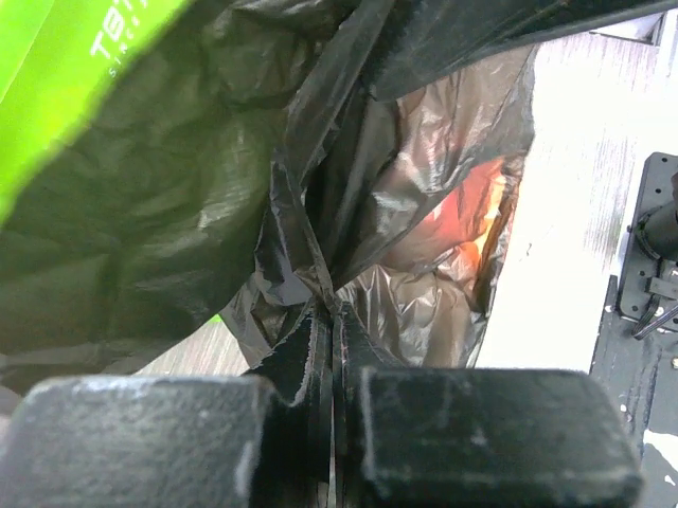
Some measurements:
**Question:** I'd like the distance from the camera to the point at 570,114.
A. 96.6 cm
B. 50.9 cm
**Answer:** B

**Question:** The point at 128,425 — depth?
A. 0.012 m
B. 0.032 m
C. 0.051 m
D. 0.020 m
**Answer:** B

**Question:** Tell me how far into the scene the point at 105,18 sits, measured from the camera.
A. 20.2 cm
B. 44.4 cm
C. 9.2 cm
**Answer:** A

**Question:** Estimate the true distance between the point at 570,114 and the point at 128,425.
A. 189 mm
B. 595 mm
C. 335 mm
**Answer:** B

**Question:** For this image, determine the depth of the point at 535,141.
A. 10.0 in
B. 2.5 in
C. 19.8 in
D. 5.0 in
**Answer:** C

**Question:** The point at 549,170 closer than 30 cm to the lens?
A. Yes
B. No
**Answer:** B

